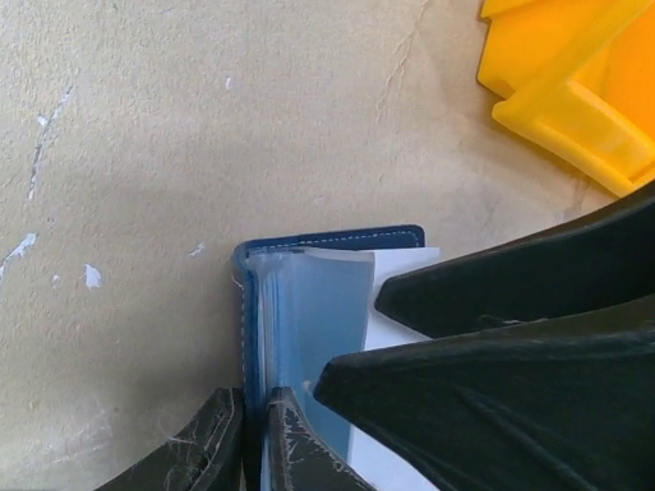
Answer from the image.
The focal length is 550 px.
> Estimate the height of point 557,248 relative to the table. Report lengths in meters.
0.086 m
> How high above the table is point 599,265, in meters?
0.095 m
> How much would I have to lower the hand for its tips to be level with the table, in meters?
0.054 m
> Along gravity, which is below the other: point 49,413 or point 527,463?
point 49,413
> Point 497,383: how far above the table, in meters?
0.108 m
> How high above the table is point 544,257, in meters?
0.083 m
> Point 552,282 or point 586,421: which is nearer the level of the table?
point 552,282
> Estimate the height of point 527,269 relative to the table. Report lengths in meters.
0.079 m
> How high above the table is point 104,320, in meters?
0.000 m
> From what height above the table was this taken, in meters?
0.178 m
